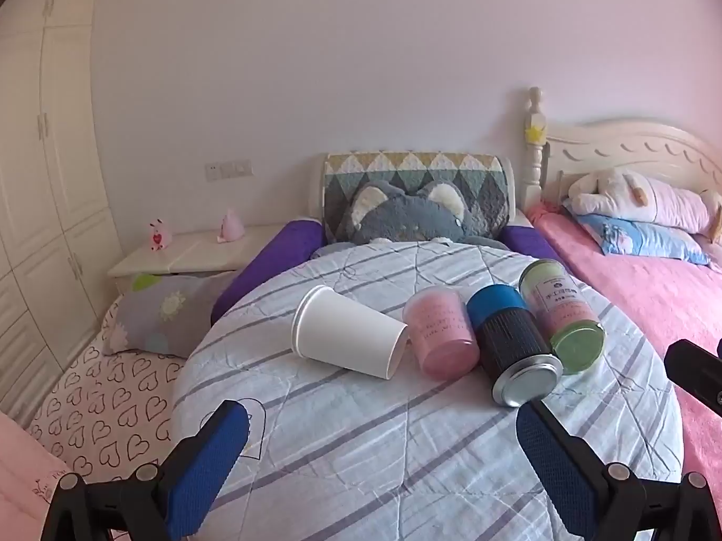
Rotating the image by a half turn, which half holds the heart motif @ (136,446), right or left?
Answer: right
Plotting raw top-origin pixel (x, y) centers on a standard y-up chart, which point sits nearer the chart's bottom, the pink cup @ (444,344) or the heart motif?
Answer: the pink cup
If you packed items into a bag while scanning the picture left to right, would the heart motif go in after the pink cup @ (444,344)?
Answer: no
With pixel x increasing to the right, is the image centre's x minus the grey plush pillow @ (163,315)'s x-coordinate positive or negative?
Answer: positive
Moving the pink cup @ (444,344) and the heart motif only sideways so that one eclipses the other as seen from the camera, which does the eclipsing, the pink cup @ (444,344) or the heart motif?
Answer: the pink cup
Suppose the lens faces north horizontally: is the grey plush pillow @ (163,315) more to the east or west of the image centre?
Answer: west
